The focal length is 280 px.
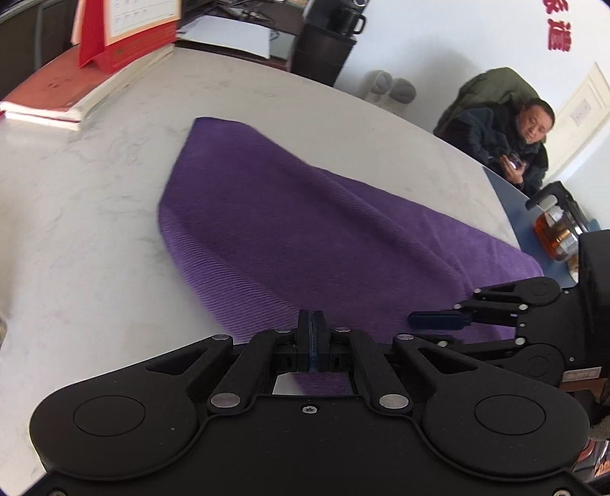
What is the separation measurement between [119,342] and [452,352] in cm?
20.0

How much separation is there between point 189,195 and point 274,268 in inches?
4.13

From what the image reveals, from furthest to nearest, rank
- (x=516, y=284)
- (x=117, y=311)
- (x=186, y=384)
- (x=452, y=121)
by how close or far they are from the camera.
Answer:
1. (x=452, y=121)
2. (x=516, y=284)
3. (x=117, y=311)
4. (x=186, y=384)

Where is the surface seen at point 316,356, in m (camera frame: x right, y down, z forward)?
(0.003, 0.039, 0.098)

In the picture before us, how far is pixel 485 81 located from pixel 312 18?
3.557 feet

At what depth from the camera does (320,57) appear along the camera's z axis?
1.41m

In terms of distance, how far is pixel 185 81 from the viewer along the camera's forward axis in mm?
350

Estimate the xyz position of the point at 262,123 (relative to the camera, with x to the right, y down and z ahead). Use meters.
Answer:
(-0.061, -0.164, 0.348)

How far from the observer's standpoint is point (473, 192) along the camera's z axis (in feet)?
1.60

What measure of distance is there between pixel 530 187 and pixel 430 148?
1050 mm

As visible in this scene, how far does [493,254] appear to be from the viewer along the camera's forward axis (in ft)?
1.29

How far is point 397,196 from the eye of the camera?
36.2 centimetres

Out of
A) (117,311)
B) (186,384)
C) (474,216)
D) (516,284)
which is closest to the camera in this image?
(186,384)

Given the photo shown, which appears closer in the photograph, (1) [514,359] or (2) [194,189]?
(1) [514,359]

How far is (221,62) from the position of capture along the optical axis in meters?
0.42

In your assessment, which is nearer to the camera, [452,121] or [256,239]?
[256,239]

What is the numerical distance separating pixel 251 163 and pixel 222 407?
27.7 cm

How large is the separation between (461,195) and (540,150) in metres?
1.22

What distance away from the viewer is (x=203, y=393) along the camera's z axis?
6.9cm

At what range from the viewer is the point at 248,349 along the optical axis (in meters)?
0.09

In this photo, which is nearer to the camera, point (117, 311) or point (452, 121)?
point (117, 311)

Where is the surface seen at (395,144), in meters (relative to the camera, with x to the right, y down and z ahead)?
(0.152, -0.179, 0.454)

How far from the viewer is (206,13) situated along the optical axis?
62.6 centimetres
